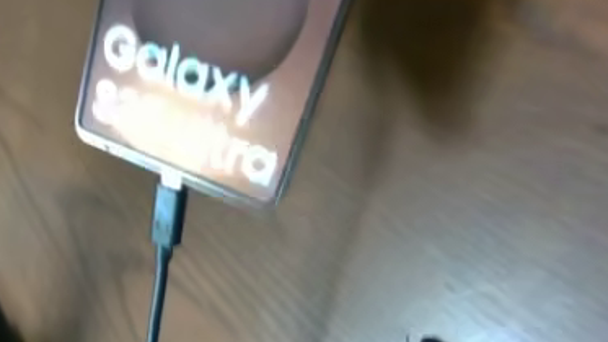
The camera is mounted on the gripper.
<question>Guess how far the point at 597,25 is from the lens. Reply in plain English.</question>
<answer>The camera sees the point at 597,25 at a depth of 17.5 cm.</answer>
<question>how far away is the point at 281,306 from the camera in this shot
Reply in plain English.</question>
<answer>The estimated depth of the point at 281,306 from the camera is 25.2 cm.</answer>
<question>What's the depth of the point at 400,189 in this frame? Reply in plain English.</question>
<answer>The point at 400,189 sits 21.5 cm from the camera.</answer>
